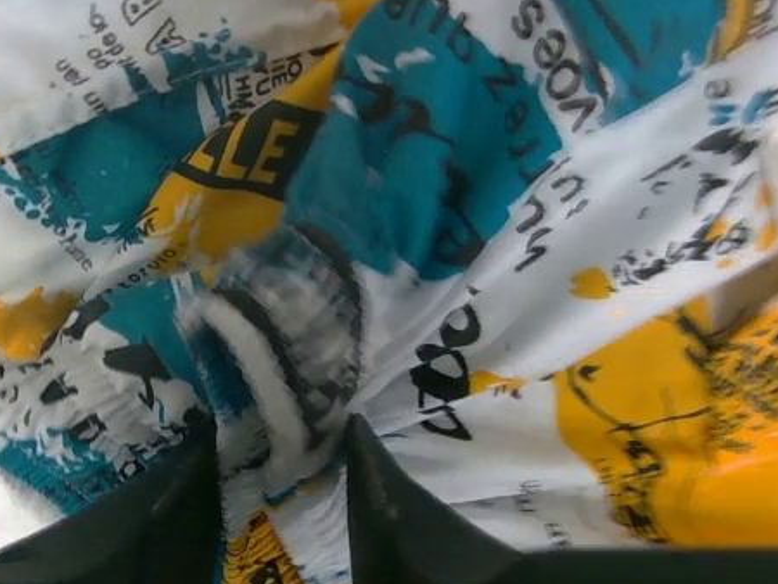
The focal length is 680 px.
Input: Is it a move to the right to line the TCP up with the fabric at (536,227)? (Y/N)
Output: Y.
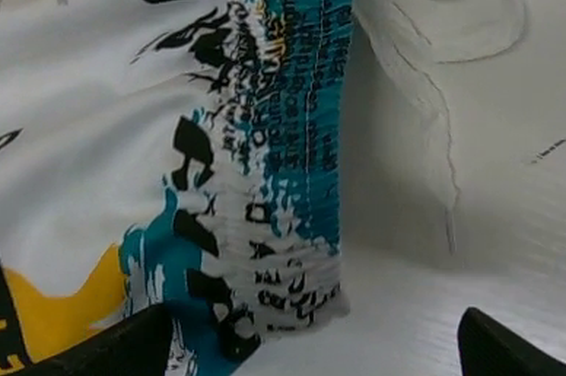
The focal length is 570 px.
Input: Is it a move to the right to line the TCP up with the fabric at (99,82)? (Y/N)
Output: N.
